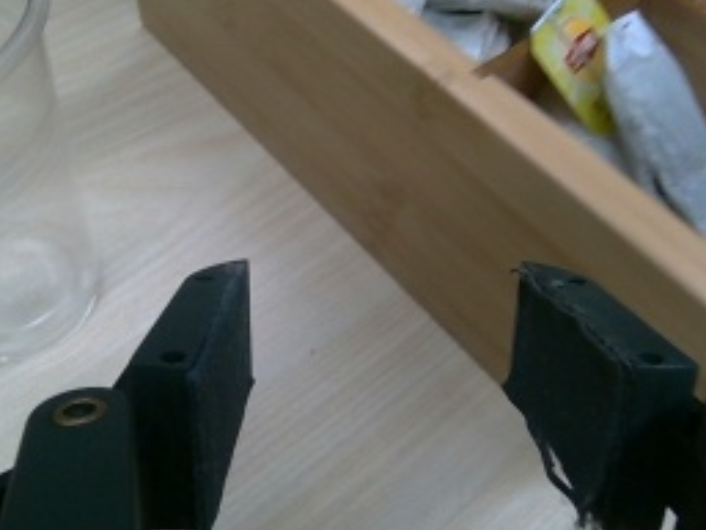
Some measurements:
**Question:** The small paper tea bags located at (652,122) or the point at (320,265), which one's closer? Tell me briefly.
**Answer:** Closer: the small paper tea bags located at (652,122)

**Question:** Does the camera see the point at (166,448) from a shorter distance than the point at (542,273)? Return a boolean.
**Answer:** true

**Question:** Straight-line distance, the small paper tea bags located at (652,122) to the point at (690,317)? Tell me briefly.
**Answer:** About 0.046m.

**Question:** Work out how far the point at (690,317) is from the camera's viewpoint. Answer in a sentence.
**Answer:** The depth is 0.112m.

